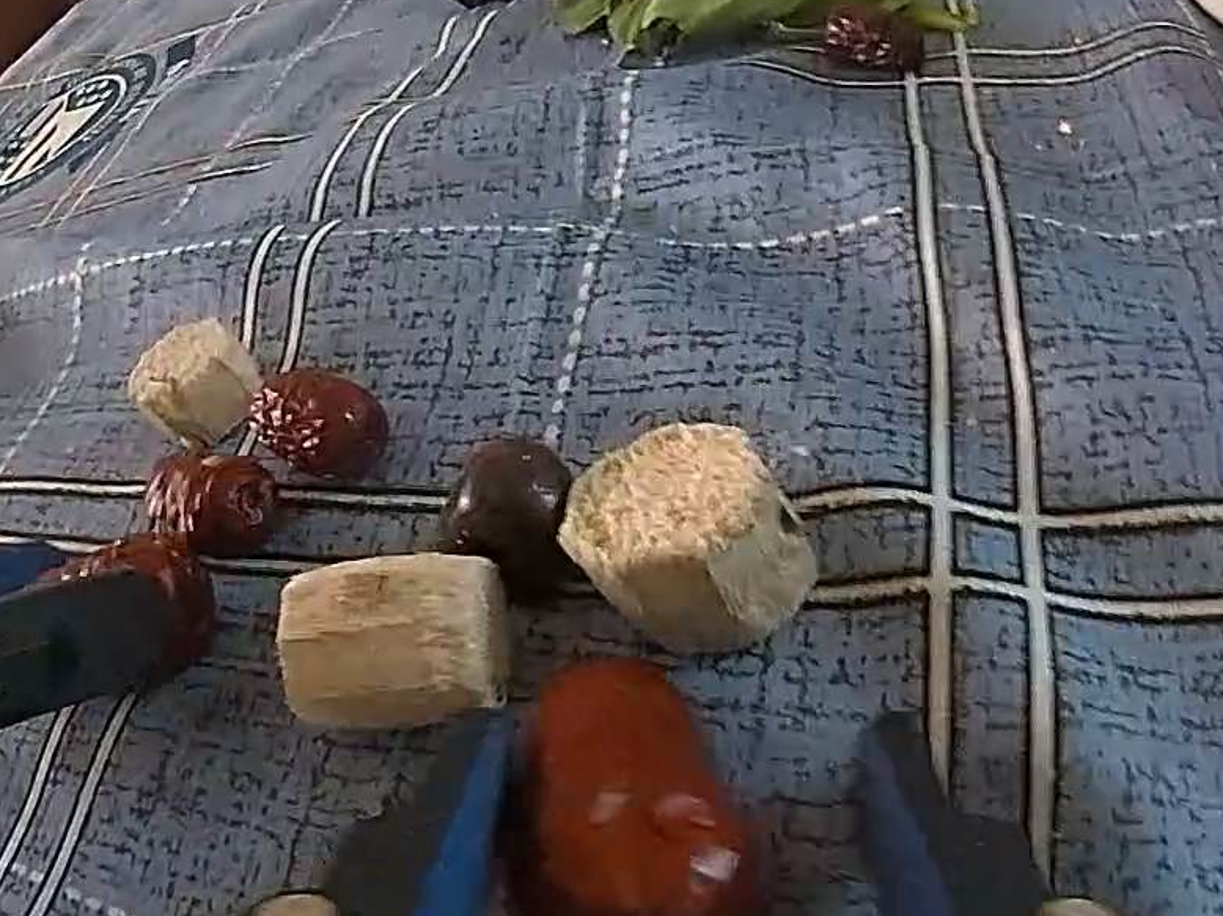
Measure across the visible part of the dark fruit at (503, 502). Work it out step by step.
Physical span ≈ 2.5 cm
Edges: (498, 438), (512, 596)
Apparent span = √((512 − 498)² + (596 − 438)²) = 159 px
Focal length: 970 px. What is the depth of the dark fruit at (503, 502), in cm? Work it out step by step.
Depth = focal length × physical span / apparent span = 970 × 2.5 / 159 = 15.3 cm
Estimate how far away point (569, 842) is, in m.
0.104
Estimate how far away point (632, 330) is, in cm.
18.8
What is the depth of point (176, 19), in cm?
42.5
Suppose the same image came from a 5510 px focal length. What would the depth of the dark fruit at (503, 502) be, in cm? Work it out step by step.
Depth = focal length × physical span / apparent span = 5510 × 2.5 / 159 = 86.6 cm
